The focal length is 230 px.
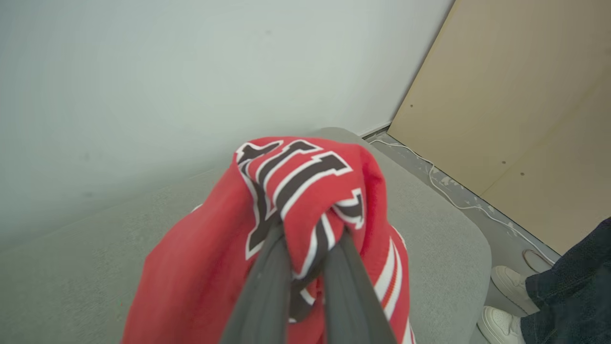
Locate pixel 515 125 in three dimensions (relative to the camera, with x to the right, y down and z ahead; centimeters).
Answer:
(89.5, -16.4, 95.1)

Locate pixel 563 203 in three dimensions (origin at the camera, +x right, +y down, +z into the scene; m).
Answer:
(1.104, 0.167, 0.930)

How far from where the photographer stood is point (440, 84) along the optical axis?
1.103m

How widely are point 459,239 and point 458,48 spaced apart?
906 millimetres

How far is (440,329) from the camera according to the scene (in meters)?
0.326

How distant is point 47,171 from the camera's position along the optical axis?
0.365 metres

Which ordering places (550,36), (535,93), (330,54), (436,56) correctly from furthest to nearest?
(436,56)
(535,93)
(550,36)
(330,54)

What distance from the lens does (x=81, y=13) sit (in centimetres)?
28.3

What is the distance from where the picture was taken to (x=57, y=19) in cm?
27.1

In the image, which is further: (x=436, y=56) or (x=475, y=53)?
(x=436, y=56)

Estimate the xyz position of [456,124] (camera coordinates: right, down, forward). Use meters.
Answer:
(0.750, -0.196, 1.131)

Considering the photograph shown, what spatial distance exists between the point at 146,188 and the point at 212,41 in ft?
1.129

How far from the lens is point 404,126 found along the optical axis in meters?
1.338

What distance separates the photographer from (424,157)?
51.54 inches

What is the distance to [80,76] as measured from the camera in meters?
0.322

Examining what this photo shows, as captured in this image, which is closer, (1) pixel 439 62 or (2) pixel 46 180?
(2) pixel 46 180

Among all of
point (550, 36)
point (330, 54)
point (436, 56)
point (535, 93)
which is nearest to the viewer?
point (330, 54)

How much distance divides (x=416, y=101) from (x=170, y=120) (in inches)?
46.42

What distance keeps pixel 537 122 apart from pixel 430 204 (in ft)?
2.650

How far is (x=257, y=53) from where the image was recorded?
48.1 centimetres

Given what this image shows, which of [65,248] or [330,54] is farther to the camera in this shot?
[330,54]

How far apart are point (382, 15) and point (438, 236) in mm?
600

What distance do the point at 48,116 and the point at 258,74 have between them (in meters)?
0.359
